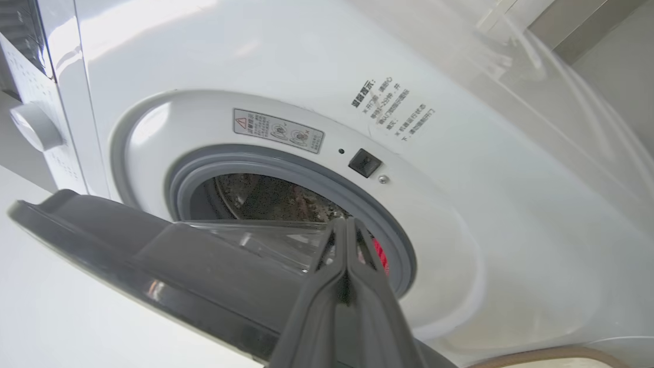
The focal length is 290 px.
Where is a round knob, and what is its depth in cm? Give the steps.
Position in the image: (35, 127)
Endpoints: (21, 104), (52, 148)
Apparent size = √((52 − 21)² + (148 − 104)²) = 54 px
Real size ≈ 5.6 cm
Depth = focal length × real size / apparent size = 290 × 5.6 / 54 = 30.1 cm
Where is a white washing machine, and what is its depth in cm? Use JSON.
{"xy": [490, 204], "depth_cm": 21.7}
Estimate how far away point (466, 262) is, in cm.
29.5
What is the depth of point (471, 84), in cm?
16.8
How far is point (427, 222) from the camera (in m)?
0.274
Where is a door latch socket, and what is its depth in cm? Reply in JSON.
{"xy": [364, 162], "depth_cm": 24.6}
